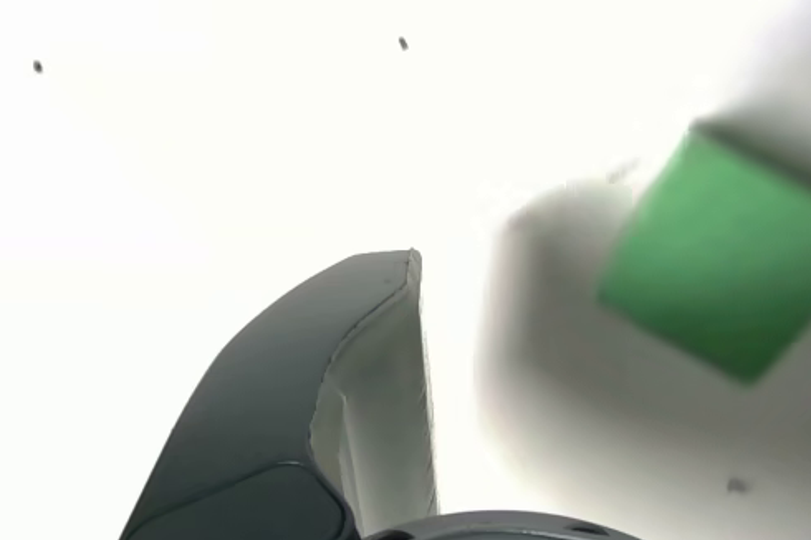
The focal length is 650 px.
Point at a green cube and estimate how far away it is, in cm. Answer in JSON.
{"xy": [730, 254], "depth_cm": 13.3}
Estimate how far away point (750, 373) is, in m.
0.138
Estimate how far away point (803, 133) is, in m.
0.151
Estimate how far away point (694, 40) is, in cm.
15.3
